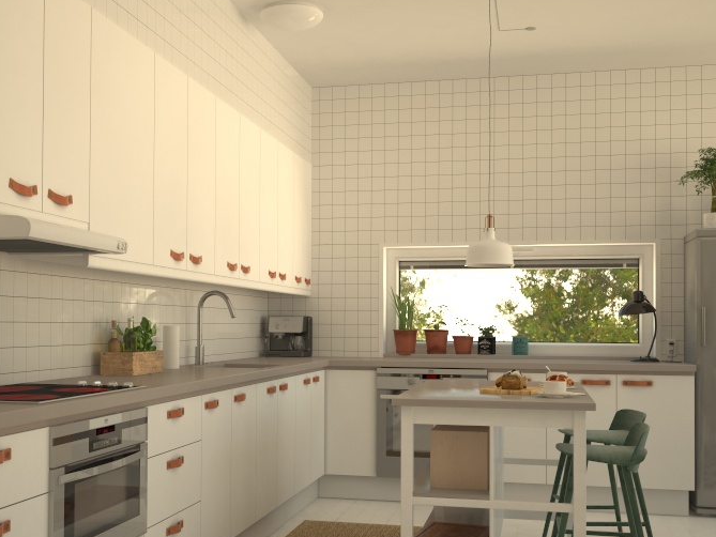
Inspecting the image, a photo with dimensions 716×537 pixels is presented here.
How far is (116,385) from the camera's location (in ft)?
10.9

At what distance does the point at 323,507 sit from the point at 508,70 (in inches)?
125

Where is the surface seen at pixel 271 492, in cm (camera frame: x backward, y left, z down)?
(-497, 46, 119)

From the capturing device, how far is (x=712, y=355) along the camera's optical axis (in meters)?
5.90

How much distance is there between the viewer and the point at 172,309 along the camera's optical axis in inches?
201

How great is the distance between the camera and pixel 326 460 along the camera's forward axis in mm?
6251

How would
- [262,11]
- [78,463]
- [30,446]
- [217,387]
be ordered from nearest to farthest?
[30,446] → [78,463] → [217,387] → [262,11]

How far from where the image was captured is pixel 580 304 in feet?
22.1

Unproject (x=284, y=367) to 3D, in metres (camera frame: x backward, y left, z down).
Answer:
(-5.14, 0.40, 0.54)

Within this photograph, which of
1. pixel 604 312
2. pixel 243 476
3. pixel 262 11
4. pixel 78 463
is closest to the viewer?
pixel 78 463

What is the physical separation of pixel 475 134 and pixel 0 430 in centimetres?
487

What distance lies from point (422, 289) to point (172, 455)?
3.59 meters

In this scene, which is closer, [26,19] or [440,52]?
[26,19]

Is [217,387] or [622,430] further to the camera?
[622,430]

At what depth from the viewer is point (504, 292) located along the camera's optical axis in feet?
22.4

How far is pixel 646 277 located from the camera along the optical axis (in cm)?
664

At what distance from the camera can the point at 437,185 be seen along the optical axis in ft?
22.3

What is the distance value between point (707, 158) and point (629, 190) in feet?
1.85

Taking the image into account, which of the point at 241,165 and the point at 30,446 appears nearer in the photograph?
the point at 30,446

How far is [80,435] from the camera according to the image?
2.83 m

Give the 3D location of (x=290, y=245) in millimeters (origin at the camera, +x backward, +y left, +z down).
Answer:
(-6314, 450, -152)

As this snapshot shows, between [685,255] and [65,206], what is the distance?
4.45 metres

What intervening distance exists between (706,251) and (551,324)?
122 cm
